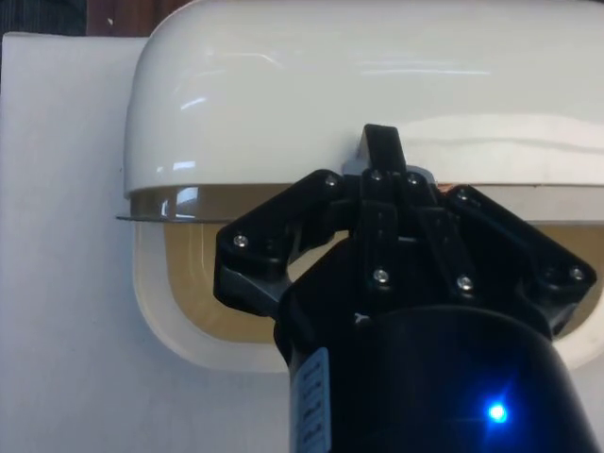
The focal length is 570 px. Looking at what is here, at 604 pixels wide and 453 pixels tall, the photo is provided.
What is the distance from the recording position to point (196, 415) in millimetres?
542

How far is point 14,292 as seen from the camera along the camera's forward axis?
1.759ft

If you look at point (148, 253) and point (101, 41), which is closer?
point (148, 253)

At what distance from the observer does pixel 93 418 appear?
54.2 centimetres

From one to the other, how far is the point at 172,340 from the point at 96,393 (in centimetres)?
19.3

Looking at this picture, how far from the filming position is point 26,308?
21.15 inches

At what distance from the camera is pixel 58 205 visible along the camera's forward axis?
20.98 inches

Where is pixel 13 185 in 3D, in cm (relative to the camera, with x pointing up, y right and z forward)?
(4.7, -26.6, 53.1)

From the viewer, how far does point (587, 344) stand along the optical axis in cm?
39.9

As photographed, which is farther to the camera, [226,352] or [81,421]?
[81,421]

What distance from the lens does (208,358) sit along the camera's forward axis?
1.301 ft

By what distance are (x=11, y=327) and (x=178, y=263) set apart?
0.224 m

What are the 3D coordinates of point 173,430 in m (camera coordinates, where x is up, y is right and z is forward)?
(-0.182, -0.123, 0.543)

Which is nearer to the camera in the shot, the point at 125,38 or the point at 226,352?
the point at 226,352

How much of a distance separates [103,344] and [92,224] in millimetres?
113

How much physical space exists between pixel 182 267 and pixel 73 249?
6.44 inches

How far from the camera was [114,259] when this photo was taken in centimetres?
53.6

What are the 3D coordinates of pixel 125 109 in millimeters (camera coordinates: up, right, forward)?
(117, -163, 528)

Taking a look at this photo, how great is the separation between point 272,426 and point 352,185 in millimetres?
410

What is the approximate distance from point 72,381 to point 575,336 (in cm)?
43.2

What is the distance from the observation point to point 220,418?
0.541 meters
